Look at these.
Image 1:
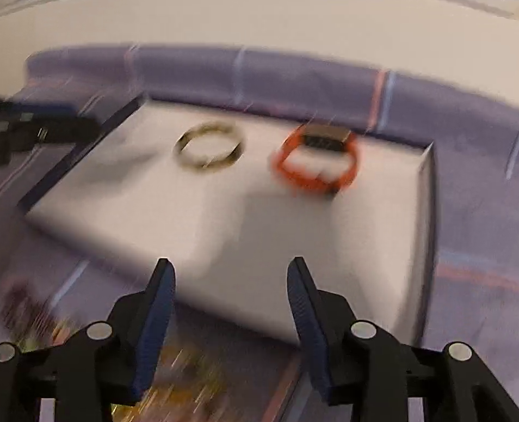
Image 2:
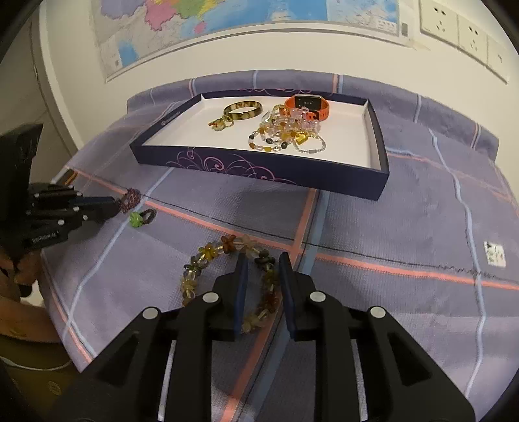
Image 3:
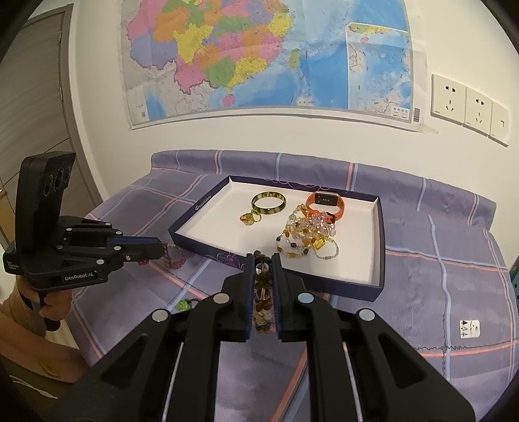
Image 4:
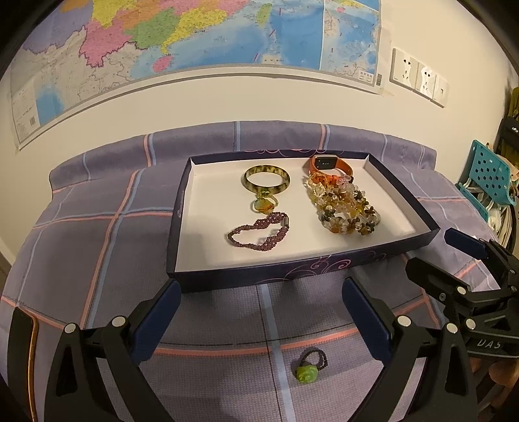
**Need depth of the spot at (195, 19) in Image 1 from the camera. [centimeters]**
36.5

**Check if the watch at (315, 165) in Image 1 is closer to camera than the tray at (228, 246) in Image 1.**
Nope.

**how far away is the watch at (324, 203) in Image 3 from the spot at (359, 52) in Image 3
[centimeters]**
30.6

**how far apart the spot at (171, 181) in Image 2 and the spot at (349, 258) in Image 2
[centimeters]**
18.9

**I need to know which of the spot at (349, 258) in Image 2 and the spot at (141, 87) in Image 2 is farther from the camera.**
spot at (141, 87) in Image 2

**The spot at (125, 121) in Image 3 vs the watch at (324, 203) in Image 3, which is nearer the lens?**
watch at (324, 203) in Image 3

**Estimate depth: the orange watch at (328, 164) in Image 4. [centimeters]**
29.0

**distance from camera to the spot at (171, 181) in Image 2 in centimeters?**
20.2

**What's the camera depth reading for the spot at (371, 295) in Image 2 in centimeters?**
10.3

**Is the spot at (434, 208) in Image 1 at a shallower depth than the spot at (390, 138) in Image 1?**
Yep.

